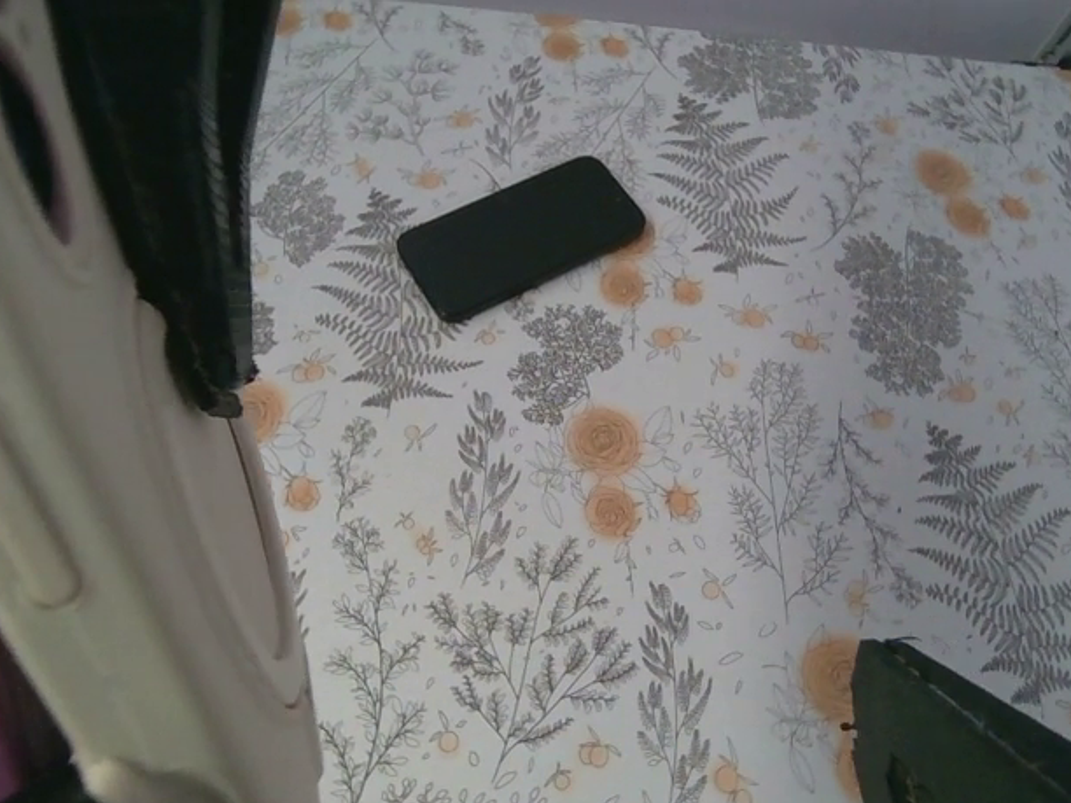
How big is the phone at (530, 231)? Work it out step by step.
Physical size ≈ 14.6 cm
Edge pixels: (418, 283), (622, 189)
Apparent size = sqrt((622 - 418)^2 + (283 - 189)^2) = 225 px
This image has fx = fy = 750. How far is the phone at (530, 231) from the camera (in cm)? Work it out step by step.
Depth = focal length * physical size / apparent size = 750 * 14.6 / 225 = 48.7 cm
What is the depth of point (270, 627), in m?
0.093
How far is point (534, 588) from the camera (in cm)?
38.0
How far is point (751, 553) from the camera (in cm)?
39.6
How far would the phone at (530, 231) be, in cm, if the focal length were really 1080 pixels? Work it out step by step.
Depth = focal length * physical size / apparent size = 1080 * 14.6 / 225 = 70.1 cm
